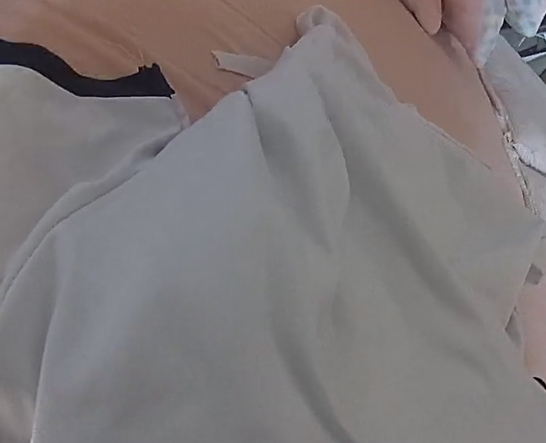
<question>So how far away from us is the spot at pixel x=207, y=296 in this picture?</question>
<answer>14.0 centimeters</answer>
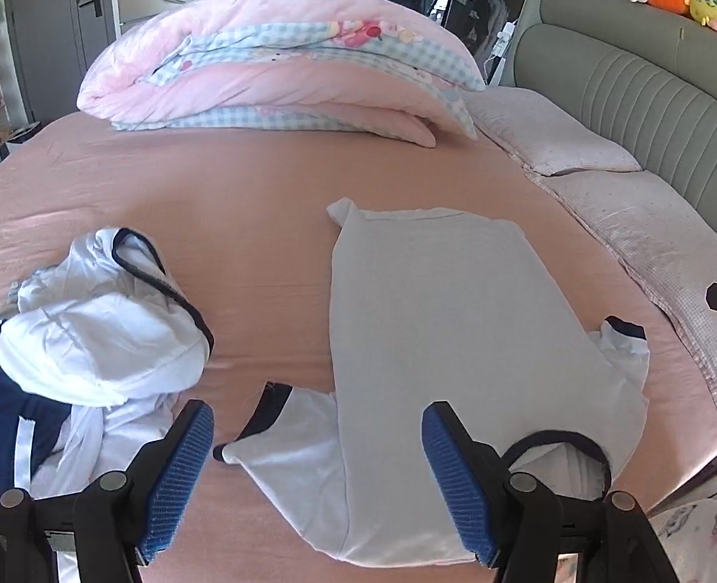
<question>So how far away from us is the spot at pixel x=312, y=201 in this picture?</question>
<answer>59.9 centimeters</answer>
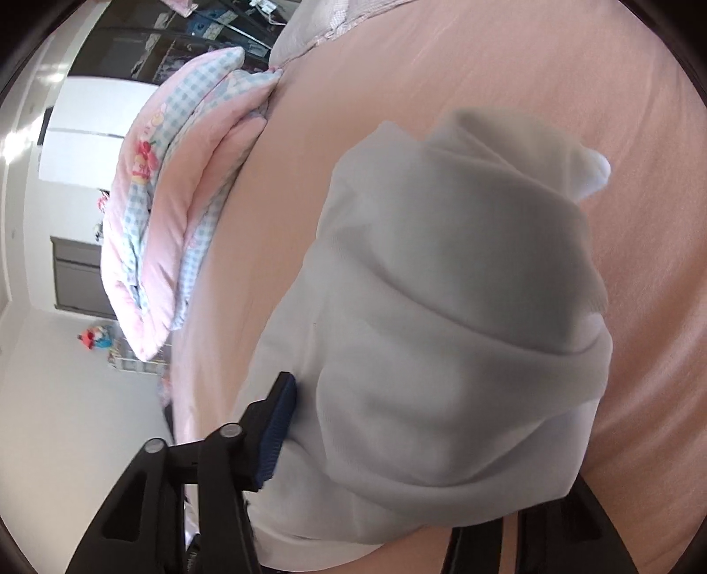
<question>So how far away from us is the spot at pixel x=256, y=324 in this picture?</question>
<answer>26.4 centimeters</answer>
